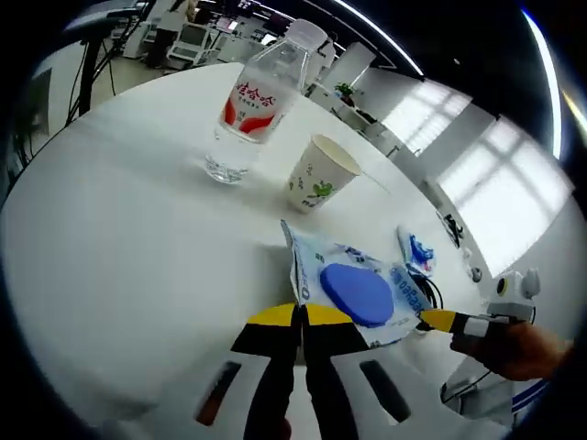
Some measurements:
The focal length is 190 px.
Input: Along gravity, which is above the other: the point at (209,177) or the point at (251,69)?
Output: The one that's higher is the point at (251,69).
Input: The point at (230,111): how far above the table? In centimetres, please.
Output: Measured up from the table, the point at (230,111) is at 7.8 centimetres.
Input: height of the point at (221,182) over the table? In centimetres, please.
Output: The point at (221,182) is 0.0 centimetres above the table.
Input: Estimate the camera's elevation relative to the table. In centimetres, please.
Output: The lens's height over the table is 14.0 centimetres.
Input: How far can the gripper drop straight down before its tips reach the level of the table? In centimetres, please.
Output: The fingertips are 3.5 centimetres off the table.
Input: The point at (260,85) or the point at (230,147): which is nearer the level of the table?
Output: The one that's lower is the point at (230,147).
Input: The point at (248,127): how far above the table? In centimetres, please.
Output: Measured up from the table, the point at (248,127) is at 7.4 centimetres.
